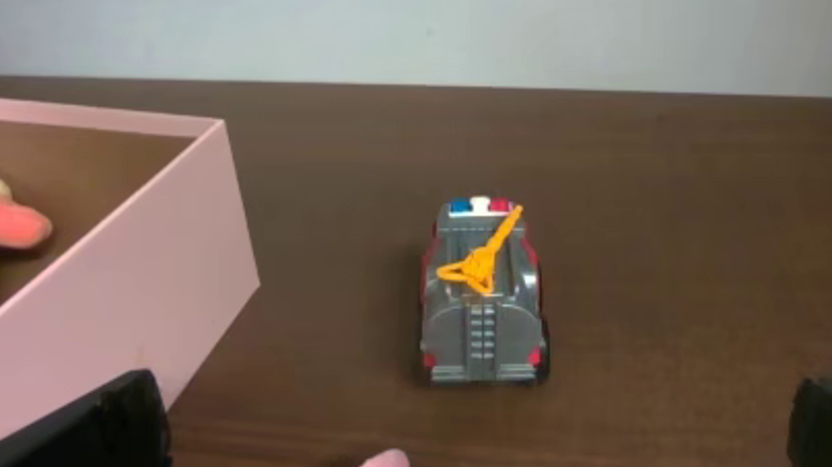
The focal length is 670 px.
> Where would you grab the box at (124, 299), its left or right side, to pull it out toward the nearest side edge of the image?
left
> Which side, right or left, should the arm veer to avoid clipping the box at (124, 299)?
right
